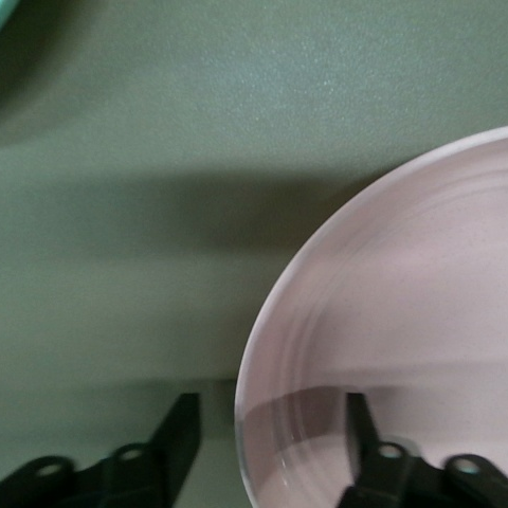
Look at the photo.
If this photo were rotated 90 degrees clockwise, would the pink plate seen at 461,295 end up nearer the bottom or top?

bottom

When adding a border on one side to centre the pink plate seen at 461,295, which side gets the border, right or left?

right

